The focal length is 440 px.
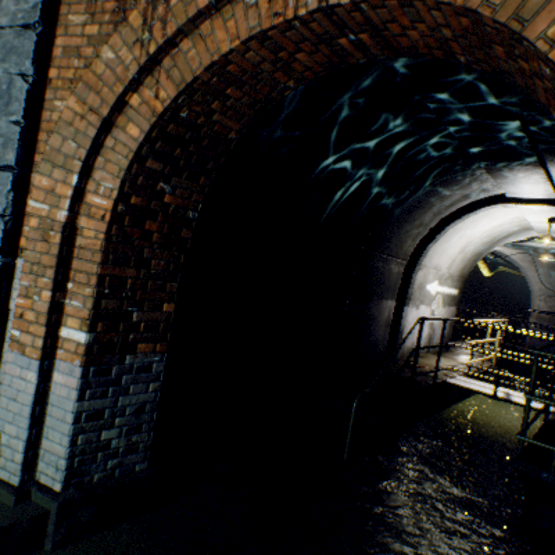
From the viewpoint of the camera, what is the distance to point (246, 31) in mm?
2903

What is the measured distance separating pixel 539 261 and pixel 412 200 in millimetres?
11207

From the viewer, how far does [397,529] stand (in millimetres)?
5106

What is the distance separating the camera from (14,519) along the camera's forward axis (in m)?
3.20

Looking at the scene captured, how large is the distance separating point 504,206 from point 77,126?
27.3 ft

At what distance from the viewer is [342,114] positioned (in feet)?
17.1

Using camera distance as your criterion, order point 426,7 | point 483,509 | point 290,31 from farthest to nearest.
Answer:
point 483,509, point 290,31, point 426,7

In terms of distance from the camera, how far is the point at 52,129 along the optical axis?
363cm

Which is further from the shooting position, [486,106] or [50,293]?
[486,106]

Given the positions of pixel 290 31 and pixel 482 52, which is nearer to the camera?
pixel 482 52

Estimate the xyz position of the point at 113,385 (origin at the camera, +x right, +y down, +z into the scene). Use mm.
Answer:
(-1411, 909, 3741)

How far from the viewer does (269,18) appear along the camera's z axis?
280 cm

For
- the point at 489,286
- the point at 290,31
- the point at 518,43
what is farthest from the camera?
the point at 489,286

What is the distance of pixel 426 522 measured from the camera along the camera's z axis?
5384mm

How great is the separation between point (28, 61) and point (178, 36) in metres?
1.39

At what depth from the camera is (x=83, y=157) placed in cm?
335

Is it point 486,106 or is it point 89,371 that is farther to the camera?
point 486,106

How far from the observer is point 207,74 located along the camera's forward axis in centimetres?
314

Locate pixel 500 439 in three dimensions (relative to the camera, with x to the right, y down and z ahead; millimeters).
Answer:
(4408, 3206, 9227)

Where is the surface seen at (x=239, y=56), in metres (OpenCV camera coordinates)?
(-0.28, -1.56, 3.06)

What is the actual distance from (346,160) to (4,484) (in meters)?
5.23

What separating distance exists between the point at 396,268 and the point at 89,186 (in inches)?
292

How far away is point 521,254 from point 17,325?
59.1 ft
